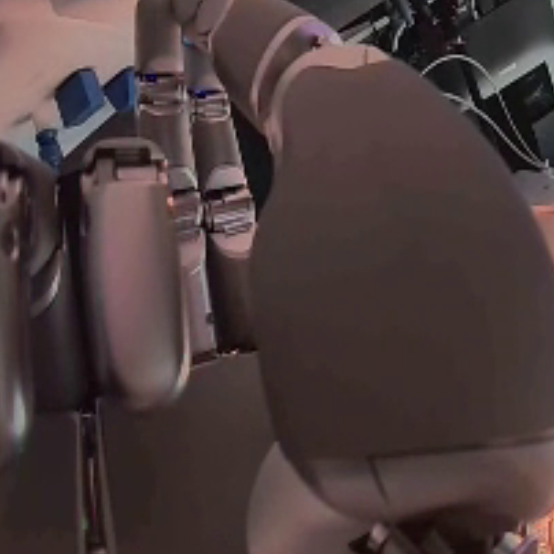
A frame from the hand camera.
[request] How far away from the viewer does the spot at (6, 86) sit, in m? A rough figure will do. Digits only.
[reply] 0.12
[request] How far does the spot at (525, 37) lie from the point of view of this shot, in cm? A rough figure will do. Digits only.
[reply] 114
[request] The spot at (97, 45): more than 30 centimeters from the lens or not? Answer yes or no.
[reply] No.
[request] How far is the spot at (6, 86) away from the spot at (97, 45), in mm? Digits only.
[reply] 45
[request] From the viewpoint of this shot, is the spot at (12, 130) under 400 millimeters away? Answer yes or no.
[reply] Yes.
